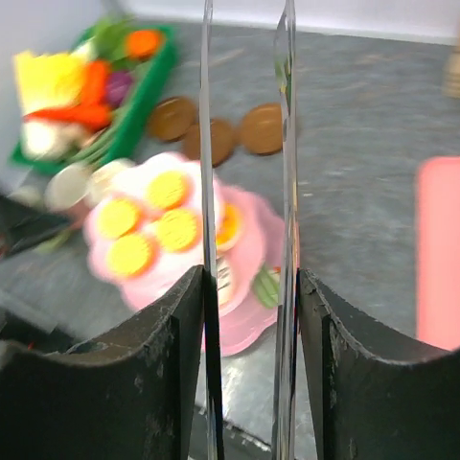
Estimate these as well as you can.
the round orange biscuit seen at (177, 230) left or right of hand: left
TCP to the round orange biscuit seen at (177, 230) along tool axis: 16.3 cm
